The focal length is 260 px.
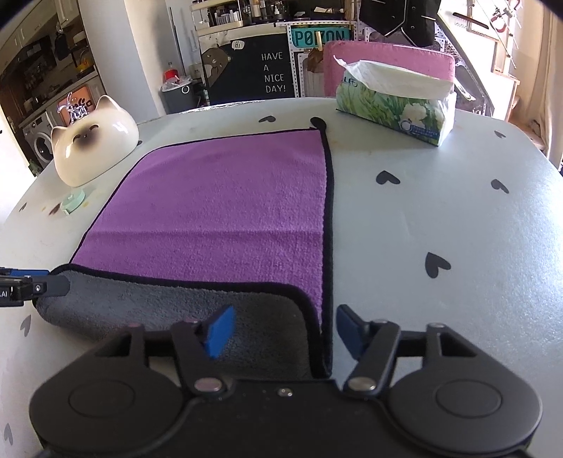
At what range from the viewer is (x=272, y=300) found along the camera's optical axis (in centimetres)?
16.8

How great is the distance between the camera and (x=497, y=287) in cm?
16.6

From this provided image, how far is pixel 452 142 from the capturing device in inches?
12.06

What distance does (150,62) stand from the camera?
4.466 feet

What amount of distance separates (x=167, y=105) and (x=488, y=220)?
2088mm

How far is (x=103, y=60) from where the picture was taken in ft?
3.926

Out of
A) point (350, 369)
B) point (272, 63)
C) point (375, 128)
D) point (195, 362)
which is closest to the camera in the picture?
point (195, 362)

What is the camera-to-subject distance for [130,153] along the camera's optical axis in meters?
0.390

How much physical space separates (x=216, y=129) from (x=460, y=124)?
41.5 centimetres

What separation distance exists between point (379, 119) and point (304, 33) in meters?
1.316

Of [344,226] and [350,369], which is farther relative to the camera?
[344,226]

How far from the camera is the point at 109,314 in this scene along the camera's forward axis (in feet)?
0.560

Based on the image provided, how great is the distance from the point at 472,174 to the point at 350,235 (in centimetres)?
20.0

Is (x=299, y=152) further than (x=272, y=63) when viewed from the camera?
No

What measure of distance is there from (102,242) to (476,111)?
2.097 meters

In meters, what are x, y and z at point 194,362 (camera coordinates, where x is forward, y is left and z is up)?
(0.064, 0.025, -0.033)

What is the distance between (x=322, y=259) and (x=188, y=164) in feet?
0.743

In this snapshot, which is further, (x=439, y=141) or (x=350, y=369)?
(x=439, y=141)

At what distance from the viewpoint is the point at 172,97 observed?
156.9 cm

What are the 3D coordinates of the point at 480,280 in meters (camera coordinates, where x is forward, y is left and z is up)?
(0.174, -0.161, -0.030)

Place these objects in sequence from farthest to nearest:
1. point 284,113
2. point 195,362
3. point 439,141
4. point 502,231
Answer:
point 284,113 > point 439,141 > point 502,231 > point 195,362

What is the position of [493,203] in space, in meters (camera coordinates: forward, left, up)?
(0.226, -0.235, 0.046)

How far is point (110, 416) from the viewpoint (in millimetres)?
38
